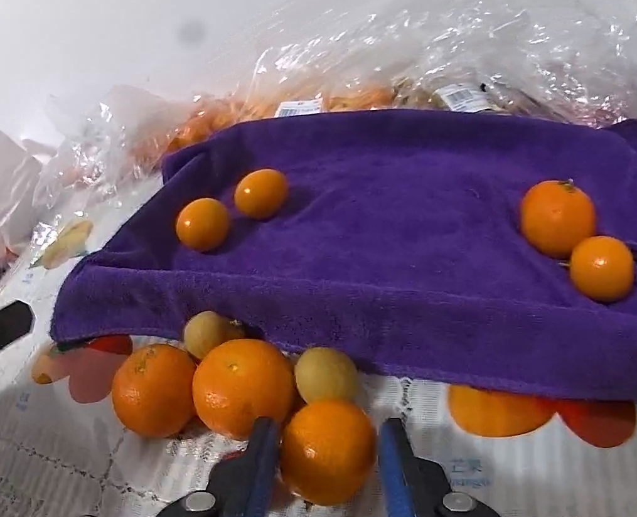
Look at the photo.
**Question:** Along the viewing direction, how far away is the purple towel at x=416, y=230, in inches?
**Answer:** 8 in, roughly.

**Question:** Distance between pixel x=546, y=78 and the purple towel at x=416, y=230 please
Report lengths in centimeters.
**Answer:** Straight line: 23 cm.

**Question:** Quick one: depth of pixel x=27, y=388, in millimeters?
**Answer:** Close to 183 mm.

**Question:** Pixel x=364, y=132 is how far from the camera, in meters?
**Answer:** Its depth is about 0.30 m.

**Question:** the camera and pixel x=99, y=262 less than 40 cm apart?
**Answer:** yes

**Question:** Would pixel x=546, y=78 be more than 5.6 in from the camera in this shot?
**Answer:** yes

